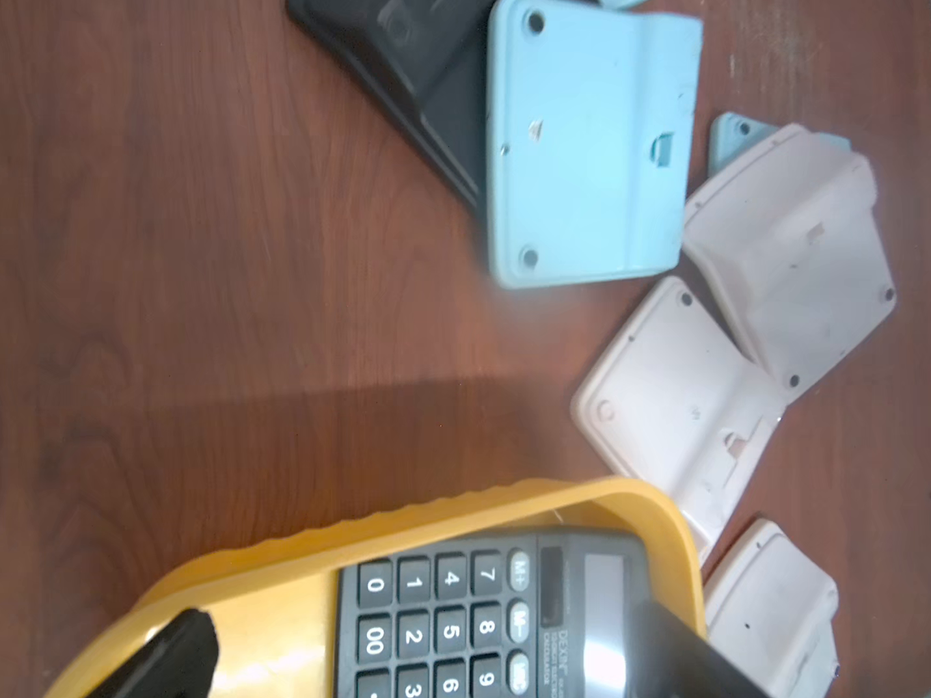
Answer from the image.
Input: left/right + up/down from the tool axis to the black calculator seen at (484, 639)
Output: Right 2.6 cm, down 9.8 cm
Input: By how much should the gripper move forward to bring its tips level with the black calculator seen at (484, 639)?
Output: 6.0 cm
